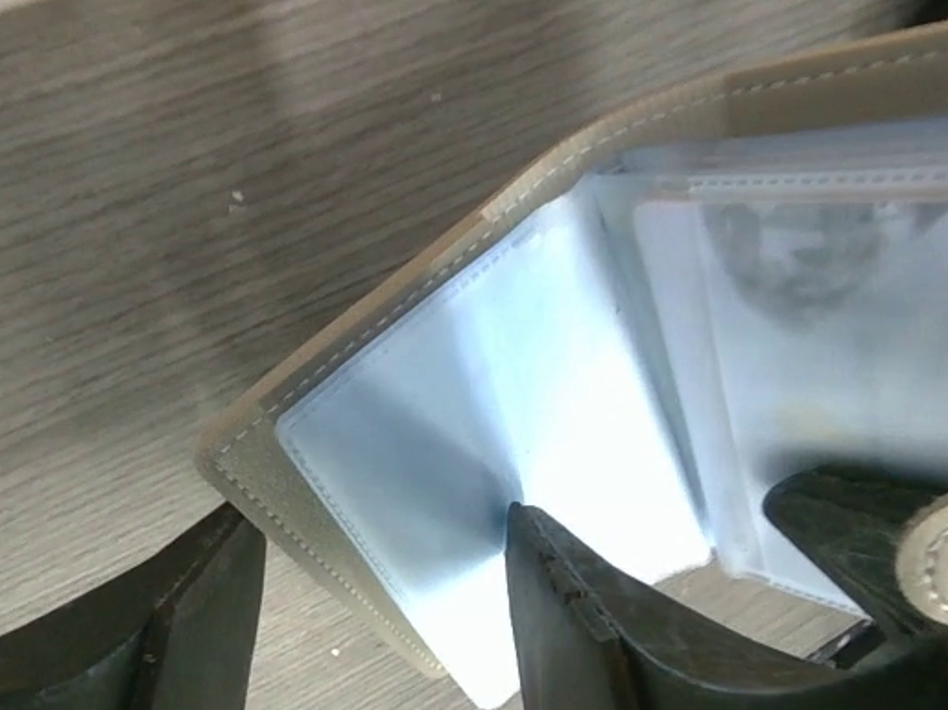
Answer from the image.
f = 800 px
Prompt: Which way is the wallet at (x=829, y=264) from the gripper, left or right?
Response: Right.

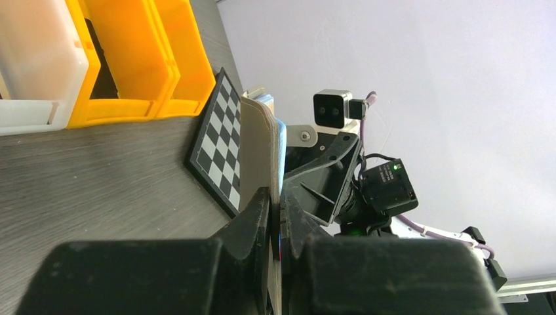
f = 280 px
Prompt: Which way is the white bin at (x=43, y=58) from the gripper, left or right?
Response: Left.

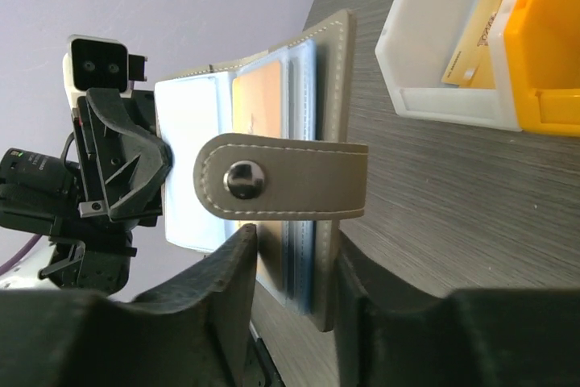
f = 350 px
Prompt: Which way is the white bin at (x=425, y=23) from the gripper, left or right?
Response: Right.

